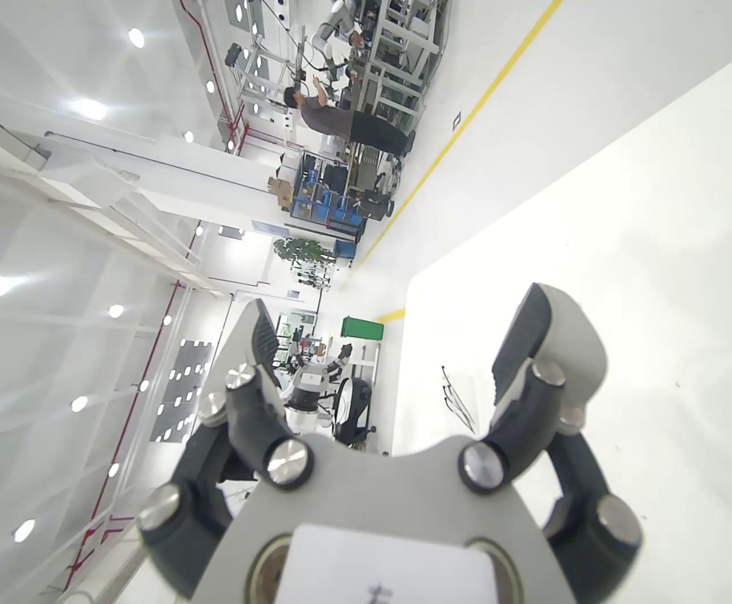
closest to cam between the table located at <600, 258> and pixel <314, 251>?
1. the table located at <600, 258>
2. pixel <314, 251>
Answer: 1
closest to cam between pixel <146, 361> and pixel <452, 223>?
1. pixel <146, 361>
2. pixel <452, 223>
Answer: 2
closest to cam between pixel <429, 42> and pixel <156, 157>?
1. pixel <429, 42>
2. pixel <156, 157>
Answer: 1
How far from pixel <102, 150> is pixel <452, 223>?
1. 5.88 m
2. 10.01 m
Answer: 1
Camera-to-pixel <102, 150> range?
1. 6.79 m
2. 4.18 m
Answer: 2
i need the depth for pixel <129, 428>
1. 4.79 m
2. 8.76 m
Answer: 1
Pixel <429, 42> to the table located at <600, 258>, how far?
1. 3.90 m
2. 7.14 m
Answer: 1
